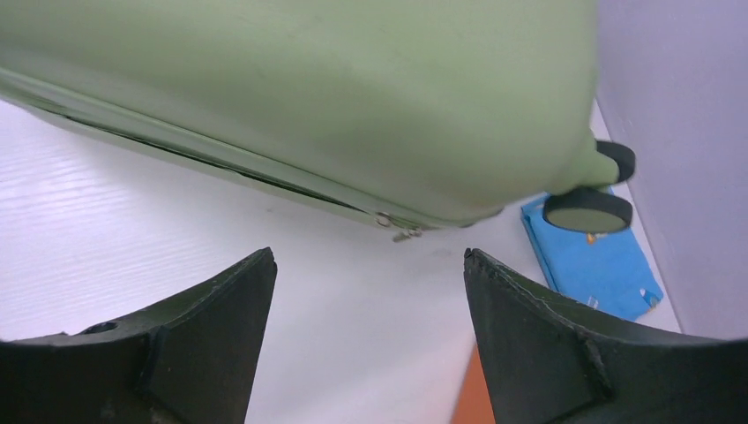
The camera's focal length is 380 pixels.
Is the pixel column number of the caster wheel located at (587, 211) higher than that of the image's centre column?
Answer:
Yes.
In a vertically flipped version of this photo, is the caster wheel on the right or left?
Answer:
Right.
